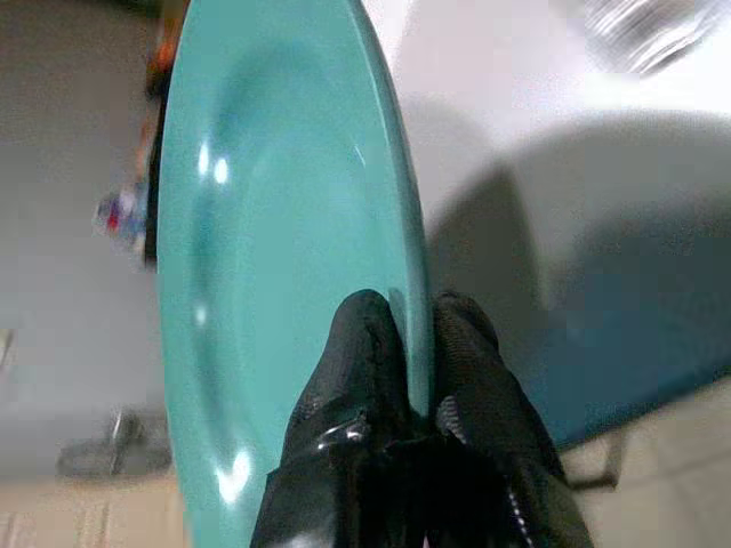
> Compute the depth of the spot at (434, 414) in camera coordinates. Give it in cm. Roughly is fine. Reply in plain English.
Looking through the camera, the spot at (434, 414) is about 7 cm away.
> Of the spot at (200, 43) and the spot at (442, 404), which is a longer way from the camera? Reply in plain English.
Between the spot at (200, 43) and the spot at (442, 404), the greater distance from the camera belongs to the spot at (200, 43).
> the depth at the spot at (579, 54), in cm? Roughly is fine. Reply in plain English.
The depth at the spot at (579, 54) is 17 cm.
